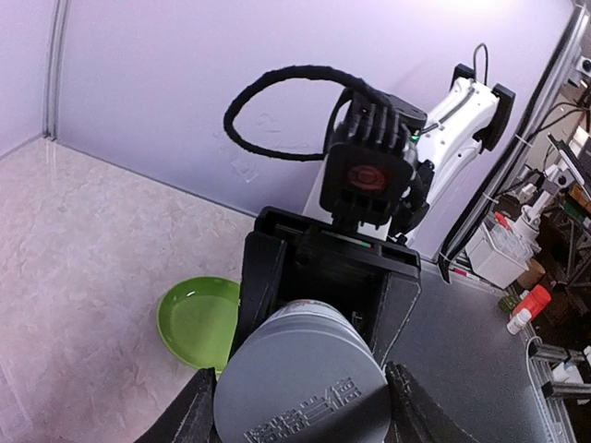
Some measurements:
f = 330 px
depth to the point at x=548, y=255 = 3.00 meters
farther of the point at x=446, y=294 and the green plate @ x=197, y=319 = the point at x=446, y=294
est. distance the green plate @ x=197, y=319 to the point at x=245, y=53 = 0.46 meters
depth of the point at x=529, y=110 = 0.52 meters
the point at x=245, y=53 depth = 0.54 meters
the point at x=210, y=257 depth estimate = 0.50 meters
